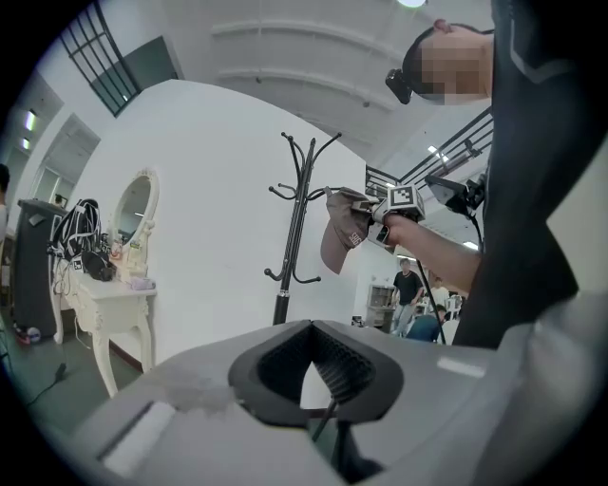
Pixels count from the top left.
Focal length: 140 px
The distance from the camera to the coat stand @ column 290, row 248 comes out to 538 millimetres.
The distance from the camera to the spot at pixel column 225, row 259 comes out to 731 millimetres.
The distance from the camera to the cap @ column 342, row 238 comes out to 410 millimetres.
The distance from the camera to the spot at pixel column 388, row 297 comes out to 3759 millimetres.
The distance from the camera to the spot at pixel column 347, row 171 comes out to 1016 millimetres.
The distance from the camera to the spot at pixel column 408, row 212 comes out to 291 millimetres.
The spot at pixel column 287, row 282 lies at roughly 537 millimetres from the camera.
